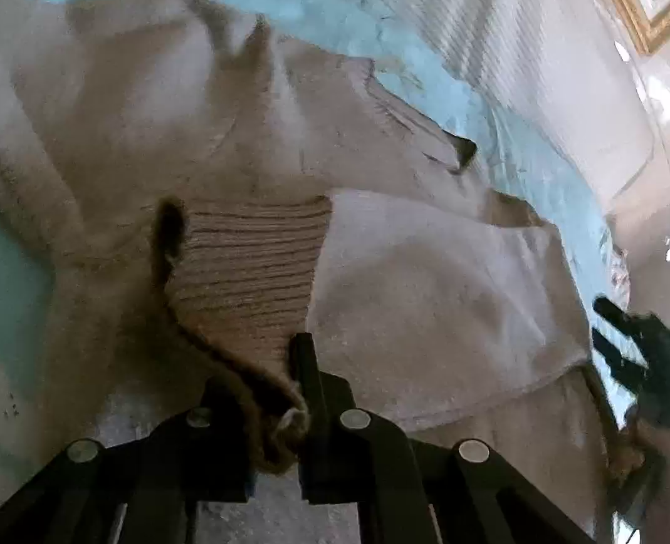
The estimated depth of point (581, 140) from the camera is 26.8 in.
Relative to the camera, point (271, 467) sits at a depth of 3.2 in.
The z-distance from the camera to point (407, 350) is 7.0 in.
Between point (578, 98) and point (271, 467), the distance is 31.8 in.
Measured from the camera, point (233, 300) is 4.4 in away.
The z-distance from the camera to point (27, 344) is 3.2 in.
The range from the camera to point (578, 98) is 23.5 in.
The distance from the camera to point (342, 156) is 8.3 in.
